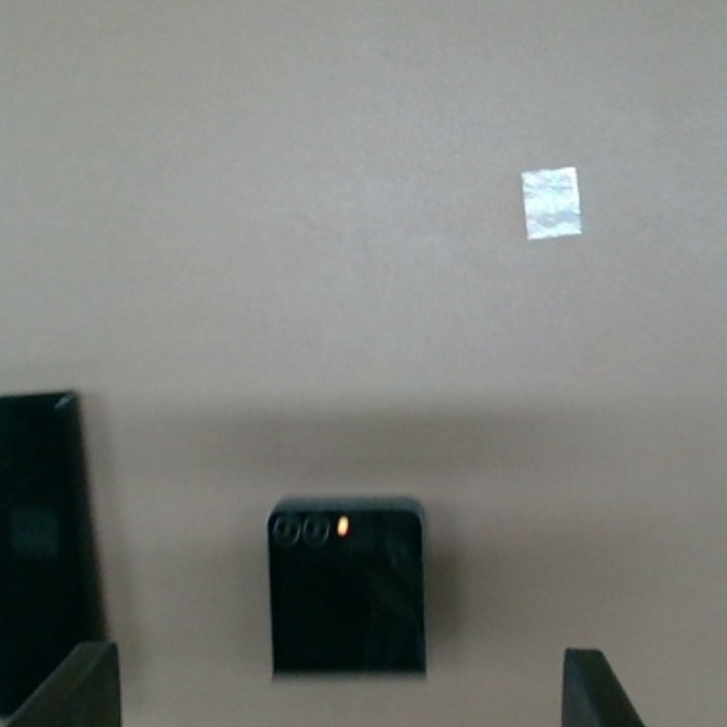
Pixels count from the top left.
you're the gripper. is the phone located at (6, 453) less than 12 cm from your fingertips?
no
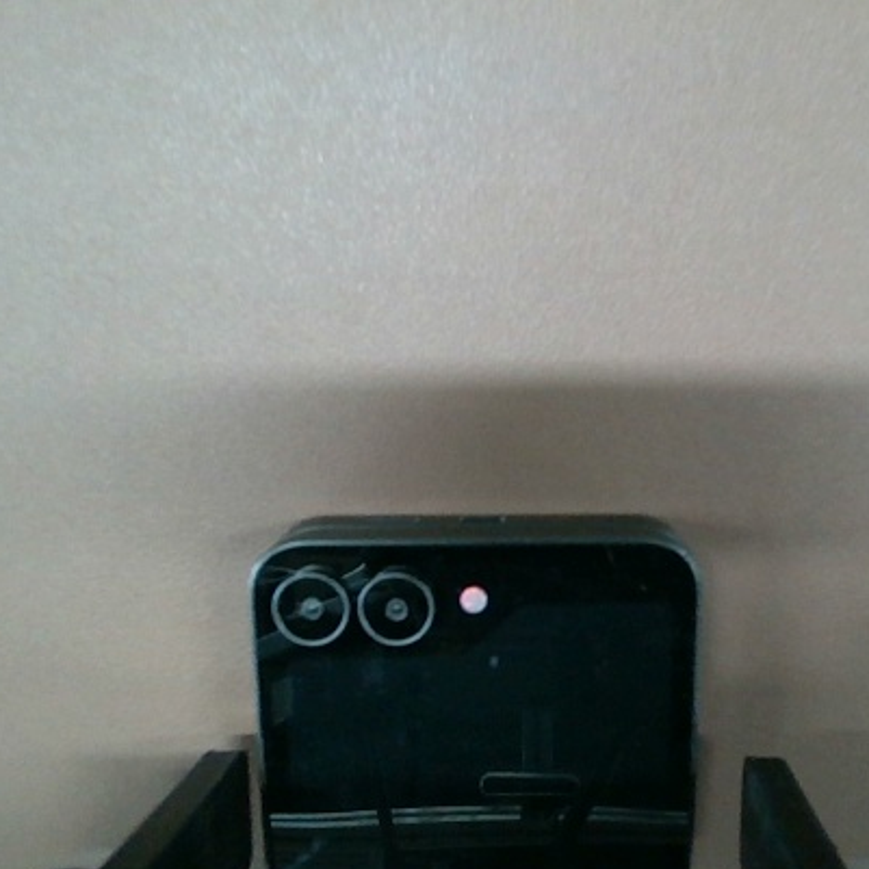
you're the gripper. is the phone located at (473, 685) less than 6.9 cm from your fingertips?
yes
